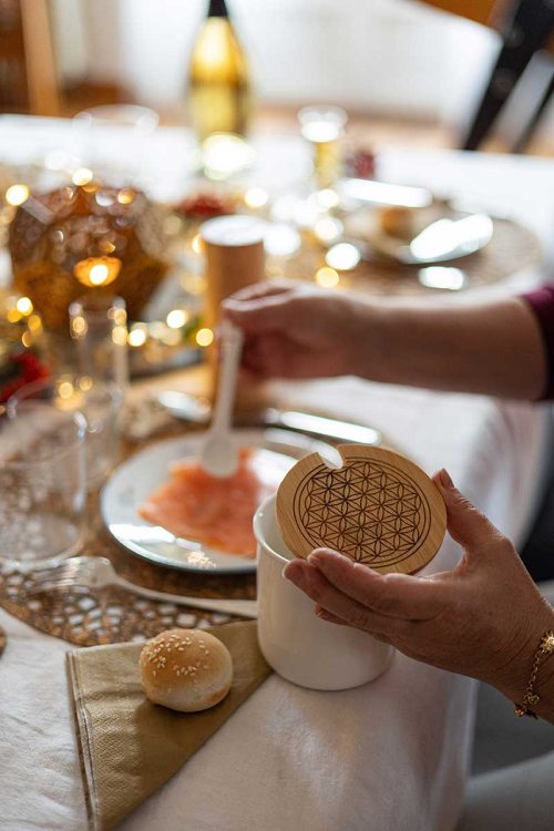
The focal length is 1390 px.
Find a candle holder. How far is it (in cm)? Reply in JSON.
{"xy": [86, 247], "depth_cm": 136.3}
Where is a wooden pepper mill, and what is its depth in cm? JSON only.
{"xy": [229, 278], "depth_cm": 136.1}
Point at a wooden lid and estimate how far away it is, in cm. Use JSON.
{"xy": [362, 509], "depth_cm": 101.4}
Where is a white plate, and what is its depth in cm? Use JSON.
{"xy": [158, 472], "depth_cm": 124.6}
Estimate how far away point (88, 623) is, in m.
1.093
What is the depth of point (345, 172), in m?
1.826
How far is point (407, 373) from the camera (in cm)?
135.7
